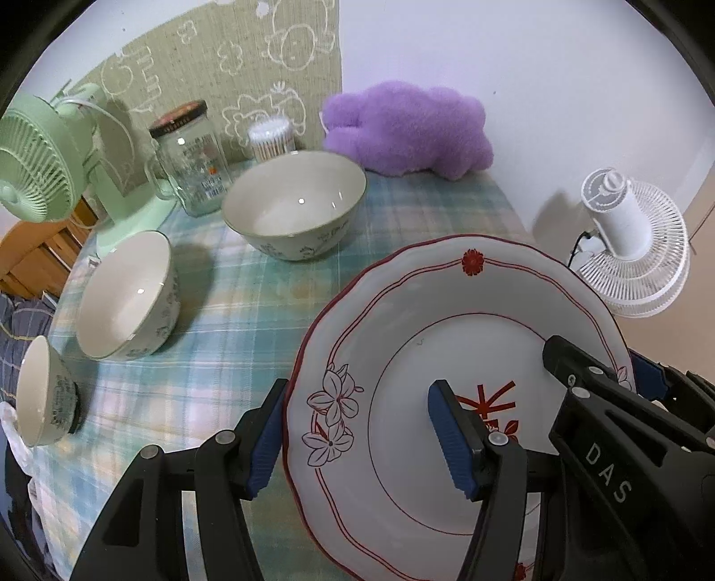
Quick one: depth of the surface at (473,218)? 0.286 m
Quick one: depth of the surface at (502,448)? 0.067 m
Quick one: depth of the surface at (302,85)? 0.274 m
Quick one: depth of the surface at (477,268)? 0.128 m
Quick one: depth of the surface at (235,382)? 0.199 m
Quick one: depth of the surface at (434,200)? 0.300 m
